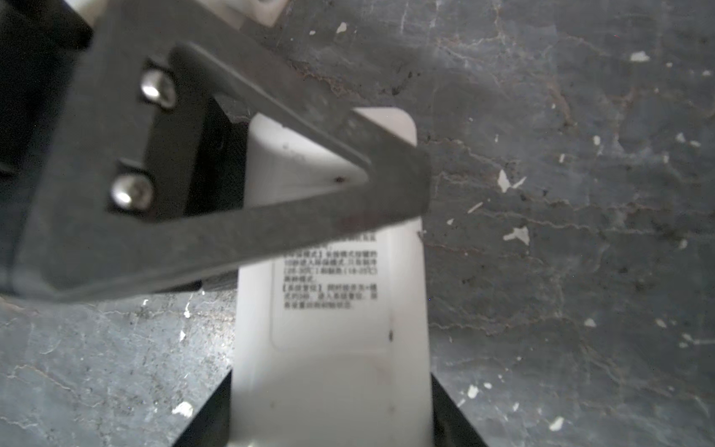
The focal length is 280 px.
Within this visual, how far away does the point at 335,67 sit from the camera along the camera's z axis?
0.151 m

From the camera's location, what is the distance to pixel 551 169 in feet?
0.461

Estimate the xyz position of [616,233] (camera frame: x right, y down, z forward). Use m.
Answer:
(0.115, 0.004, 0.138)

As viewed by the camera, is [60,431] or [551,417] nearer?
[551,417]

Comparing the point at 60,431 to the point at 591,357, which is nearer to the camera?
the point at 591,357

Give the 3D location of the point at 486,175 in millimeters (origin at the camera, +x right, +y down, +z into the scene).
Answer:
(61, -22, 143)

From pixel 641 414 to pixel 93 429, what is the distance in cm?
28.7

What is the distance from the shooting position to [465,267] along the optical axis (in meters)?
0.143

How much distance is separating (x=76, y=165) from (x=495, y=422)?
0.178m

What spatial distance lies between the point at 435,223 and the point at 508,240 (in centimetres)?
3.4

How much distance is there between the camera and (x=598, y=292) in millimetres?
137

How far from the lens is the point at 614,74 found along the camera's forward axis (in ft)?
0.458

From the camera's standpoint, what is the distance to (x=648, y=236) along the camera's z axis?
0.137 m

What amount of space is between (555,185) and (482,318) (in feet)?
0.220

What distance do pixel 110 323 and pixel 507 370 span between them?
0.726ft

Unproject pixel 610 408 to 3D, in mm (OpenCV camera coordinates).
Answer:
(110, 76, 136)

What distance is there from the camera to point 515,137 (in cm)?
14.2

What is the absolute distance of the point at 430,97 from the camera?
146 millimetres

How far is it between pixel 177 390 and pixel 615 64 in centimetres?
27.1

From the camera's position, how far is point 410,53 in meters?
0.148
